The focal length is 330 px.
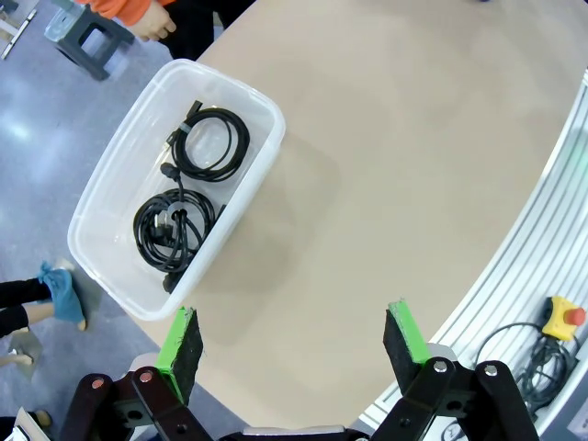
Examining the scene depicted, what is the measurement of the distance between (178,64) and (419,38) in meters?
0.402

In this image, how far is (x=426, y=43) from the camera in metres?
0.486

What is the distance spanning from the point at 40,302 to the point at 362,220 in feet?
5.499

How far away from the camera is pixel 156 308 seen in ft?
1.417

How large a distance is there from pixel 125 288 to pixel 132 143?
21.3 centimetres

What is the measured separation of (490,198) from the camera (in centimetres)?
46.0

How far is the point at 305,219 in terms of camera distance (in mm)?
495

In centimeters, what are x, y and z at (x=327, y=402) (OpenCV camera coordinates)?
(5.4, 27.6, 47.3)

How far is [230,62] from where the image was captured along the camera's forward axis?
0.528m

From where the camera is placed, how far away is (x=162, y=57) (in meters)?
1.547

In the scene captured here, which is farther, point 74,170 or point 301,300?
point 74,170

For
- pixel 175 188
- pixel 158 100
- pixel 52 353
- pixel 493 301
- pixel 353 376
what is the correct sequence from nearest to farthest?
pixel 158 100 < pixel 353 376 < pixel 175 188 < pixel 493 301 < pixel 52 353

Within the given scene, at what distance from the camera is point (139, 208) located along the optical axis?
51.7cm

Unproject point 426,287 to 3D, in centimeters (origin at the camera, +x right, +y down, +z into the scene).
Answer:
(19.9, 9.0, 46.5)

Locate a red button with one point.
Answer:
[578,316]

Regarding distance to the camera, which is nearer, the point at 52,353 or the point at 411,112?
the point at 411,112

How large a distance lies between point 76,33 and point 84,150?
0.659m

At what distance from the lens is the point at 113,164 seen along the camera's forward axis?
0.434 meters
